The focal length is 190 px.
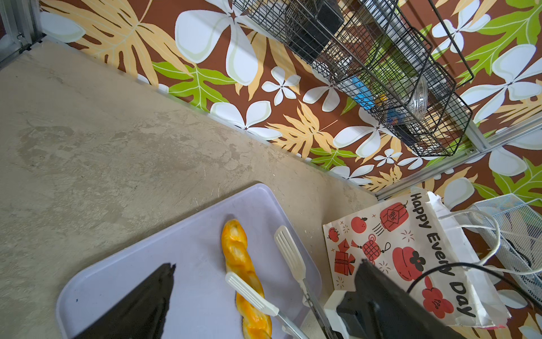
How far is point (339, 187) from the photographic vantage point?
71.2 cm

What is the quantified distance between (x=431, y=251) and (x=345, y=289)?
0.202 meters

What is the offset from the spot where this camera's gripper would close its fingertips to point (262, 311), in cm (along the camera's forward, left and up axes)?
(19.1, 1.1, -15.4)

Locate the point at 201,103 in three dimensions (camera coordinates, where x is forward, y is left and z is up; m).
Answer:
(0.515, 0.183, 0.162)

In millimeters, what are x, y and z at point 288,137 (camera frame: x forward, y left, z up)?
(625, -64, 90)

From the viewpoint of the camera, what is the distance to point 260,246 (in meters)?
0.400

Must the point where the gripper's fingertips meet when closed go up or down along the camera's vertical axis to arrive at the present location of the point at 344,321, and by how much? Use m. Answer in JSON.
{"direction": "down", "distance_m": 0.104}

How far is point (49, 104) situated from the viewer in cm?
30.7

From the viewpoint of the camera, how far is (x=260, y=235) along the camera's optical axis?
16.27 inches

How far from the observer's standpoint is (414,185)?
0.817 m

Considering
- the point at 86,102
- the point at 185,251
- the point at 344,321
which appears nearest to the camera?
the point at 344,321

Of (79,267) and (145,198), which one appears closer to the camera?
(79,267)

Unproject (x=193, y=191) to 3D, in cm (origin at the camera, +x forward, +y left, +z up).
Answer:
(37.6, 15.1, -4.6)

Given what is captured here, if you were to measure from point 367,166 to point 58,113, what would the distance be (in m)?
0.869

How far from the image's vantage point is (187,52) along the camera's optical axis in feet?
1.361

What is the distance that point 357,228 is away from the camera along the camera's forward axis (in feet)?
1.490

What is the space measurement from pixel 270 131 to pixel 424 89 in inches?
15.00

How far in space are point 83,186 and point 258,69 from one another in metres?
0.387

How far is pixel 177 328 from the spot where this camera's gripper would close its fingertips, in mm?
264

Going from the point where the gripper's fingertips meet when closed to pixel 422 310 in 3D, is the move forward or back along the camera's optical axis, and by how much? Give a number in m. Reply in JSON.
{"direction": "back", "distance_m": 0.030}

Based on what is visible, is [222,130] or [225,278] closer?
[225,278]

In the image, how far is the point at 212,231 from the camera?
14.02 inches

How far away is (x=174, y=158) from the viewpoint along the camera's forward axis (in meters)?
0.387

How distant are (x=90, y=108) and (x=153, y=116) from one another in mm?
98

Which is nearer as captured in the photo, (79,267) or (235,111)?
(79,267)

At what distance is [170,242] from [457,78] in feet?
2.399

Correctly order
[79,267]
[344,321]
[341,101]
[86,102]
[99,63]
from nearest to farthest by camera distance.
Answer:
[344,321] → [79,267] → [86,102] → [99,63] → [341,101]
